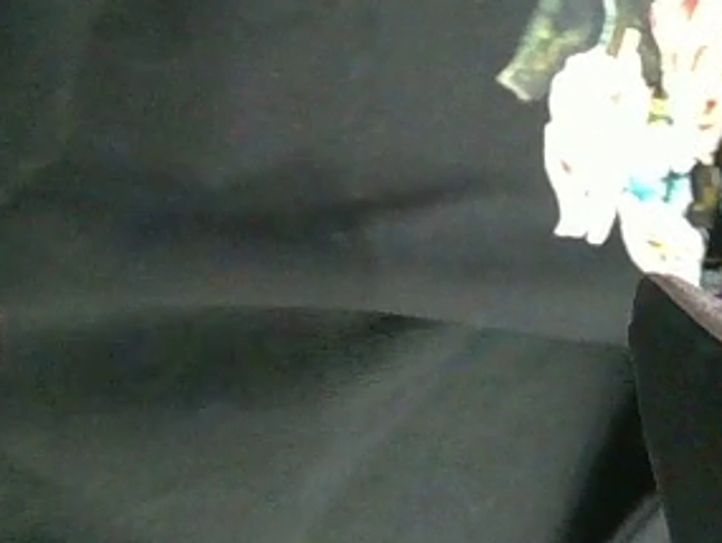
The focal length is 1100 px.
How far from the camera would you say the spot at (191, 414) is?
Seen from the camera, the spot at (191, 414) lies at a depth of 18.5cm.
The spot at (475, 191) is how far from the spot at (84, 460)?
The distance separating the spot at (84, 460) and the spot at (475, 191) is roughly 10.8cm.
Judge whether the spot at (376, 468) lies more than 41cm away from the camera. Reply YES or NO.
NO
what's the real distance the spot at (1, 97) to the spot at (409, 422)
As the crow flies, the spot at (1, 97) to the spot at (409, 422) is 12.4cm.
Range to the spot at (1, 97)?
Judging by eye, the spot at (1, 97) is 14.3cm from the camera.
